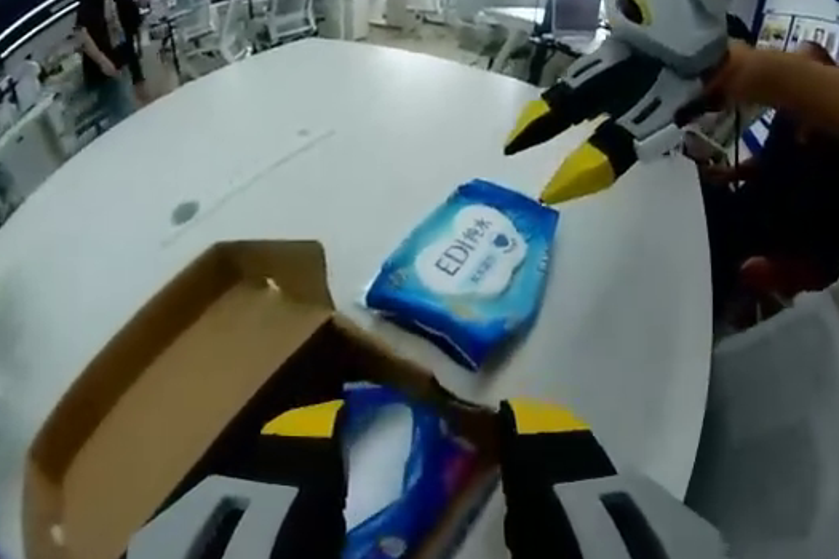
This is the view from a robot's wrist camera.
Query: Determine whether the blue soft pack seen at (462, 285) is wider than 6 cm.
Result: Yes
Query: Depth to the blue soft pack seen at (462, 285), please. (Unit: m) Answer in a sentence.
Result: The camera is separated from the blue soft pack seen at (462, 285) by 0.251 m.
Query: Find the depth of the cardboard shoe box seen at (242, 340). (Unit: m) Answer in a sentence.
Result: The cardboard shoe box seen at (242, 340) has a depth from the camera of 0.183 m.
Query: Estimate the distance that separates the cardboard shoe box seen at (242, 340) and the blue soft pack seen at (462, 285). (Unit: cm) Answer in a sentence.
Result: In the real scene, the cardboard shoe box seen at (242, 340) and the blue soft pack seen at (462, 285) are separated by 16.0 cm, point to point.
